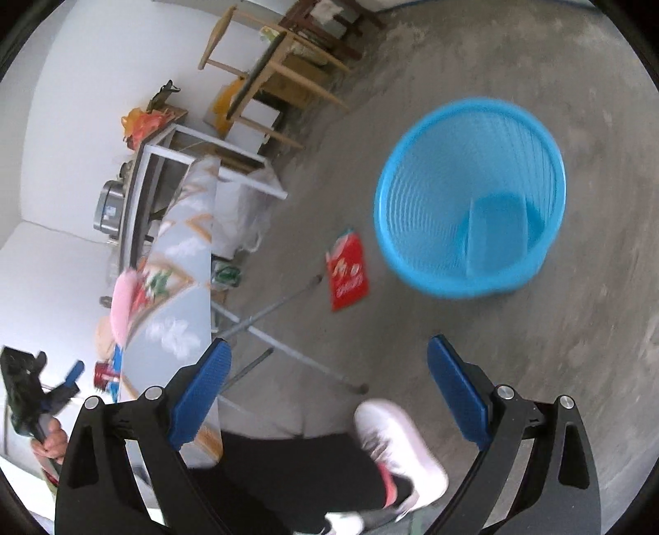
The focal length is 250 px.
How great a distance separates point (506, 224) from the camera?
352 millimetres

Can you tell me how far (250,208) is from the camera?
4.175 feet

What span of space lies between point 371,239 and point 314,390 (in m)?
0.461

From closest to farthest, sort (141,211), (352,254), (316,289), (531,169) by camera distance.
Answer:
(531,169)
(352,254)
(316,289)
(141,211)

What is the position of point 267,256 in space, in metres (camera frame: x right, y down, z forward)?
(-0.277, -0.073, 1.181)

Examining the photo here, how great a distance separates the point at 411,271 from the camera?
27.4 cm

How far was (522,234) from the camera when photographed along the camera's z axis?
1.069 ft

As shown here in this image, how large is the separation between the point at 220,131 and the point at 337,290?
1703 mm

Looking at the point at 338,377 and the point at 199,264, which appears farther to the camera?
the point at 338,377

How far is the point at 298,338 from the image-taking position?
81.5 cm

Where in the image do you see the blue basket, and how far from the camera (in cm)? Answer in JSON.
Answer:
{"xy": [470, 198], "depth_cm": 39.1}

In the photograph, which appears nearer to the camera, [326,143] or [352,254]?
[352,254]

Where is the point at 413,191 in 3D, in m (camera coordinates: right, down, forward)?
(0.133, -0.123, 0.358)

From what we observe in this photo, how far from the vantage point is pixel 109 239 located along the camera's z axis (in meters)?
1.127

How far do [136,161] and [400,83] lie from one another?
1057mm

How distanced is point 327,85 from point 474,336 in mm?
1401

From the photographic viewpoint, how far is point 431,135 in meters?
0.303

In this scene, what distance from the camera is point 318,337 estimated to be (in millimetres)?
732
